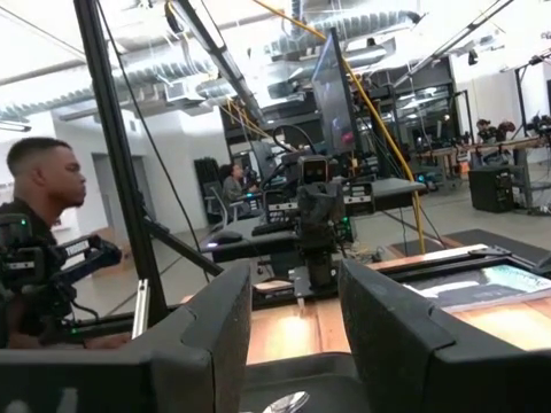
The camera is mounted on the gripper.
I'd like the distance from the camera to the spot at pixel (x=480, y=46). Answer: about 556.4 cm
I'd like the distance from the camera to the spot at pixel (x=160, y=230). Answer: about 77.1 cm
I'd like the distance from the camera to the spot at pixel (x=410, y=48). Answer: about 564.8 cm
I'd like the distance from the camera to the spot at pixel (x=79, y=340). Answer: about 80.9 cm
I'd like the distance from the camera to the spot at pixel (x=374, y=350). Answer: about 8.0 cm
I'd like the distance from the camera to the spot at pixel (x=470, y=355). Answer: about 5.6 cm
